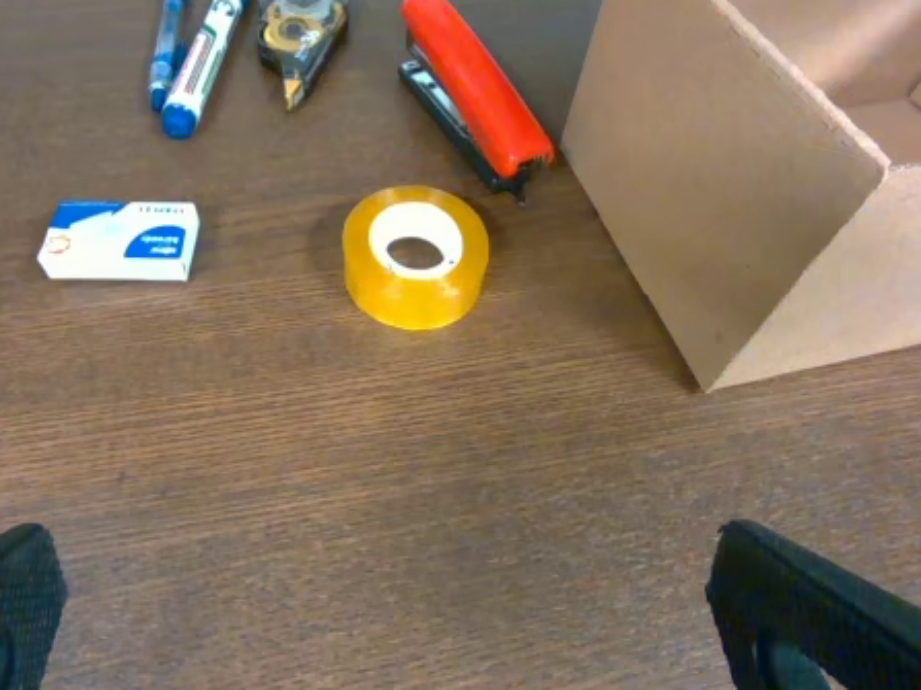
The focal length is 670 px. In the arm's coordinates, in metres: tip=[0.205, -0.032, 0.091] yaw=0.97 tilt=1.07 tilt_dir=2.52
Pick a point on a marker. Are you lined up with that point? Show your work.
Marker: pixel (184, 104)
Where the gripper would land, going straight down: (377, 667)
Offset right in the image ≈ -0.088 m
Offset up in the image ≈ 0.216 m
Image right, in the arm's axes = (cos(yaw), sin(yaw)) = (cos(0.97), sin(0.97)) = (0.565, 0.825)
Image up, in the arm's axes = (-sin(yaw), cos(yaw)) = (-0.825, 0.565)
Move = offset right · image right + offset up · image up = -0.088 · (0.565, 0.825) + 0.216 · (-0.825, 0.565) = (-0.228, 0.049) m
Target = tip + move = (0.205, -0.032) + (-0.228, 0.049) = (-0.023, 0.017) m
Distance to move = √((-0.228)² + 0.049²) = 0.233 m
Lined up (within 0.02 m)? 0.233 ≥ 0.02, so no
